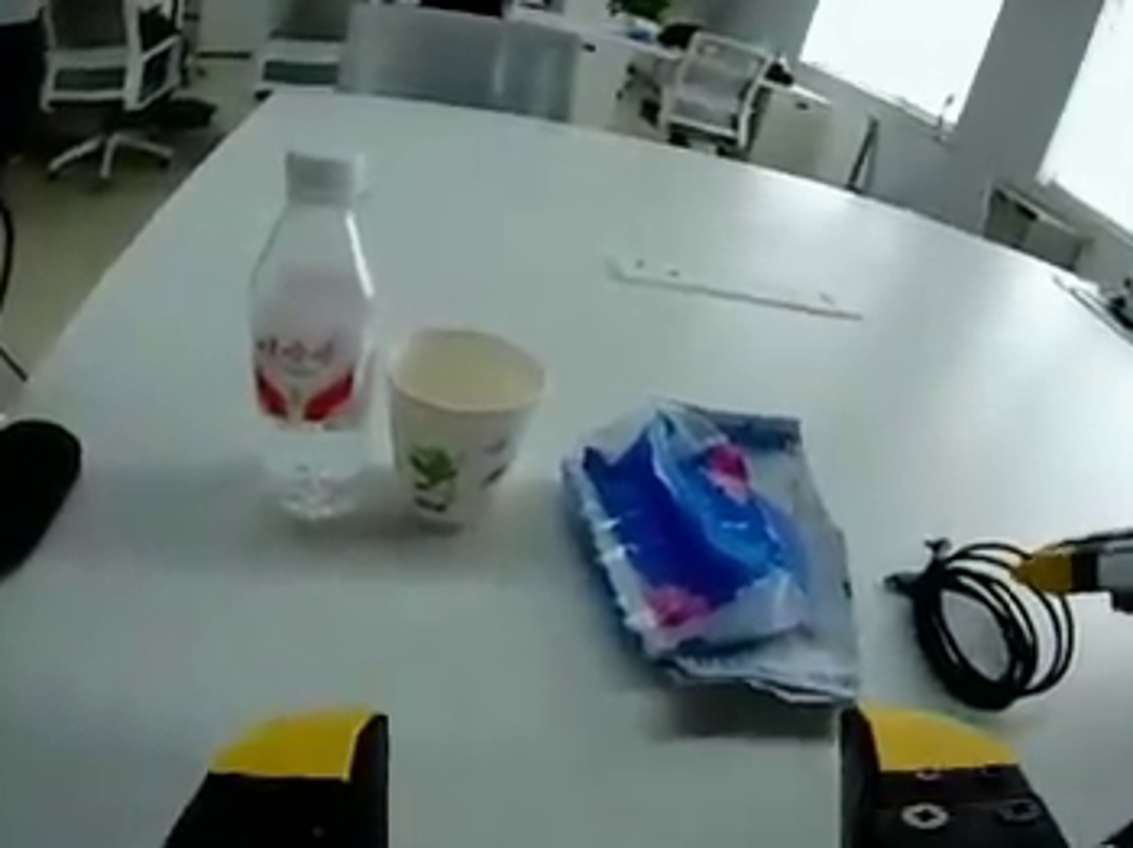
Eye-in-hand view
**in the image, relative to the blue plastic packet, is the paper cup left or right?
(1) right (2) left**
(2) left

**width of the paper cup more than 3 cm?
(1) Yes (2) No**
(1) Yes

